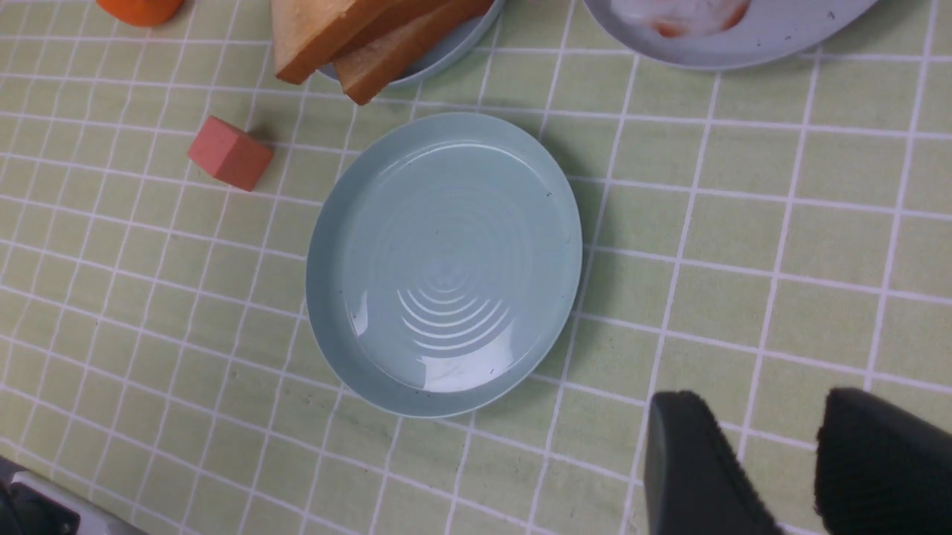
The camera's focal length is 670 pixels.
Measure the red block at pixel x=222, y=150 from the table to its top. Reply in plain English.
It's 3.5 centimetres tall.

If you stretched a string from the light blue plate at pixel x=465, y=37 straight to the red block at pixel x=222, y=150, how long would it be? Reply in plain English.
18.6 centimetres or so.

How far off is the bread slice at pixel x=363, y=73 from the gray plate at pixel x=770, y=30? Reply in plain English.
Roughly 24.0 centimetres.

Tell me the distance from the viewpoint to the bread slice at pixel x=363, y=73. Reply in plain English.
Roughly 43.0 centimetres.

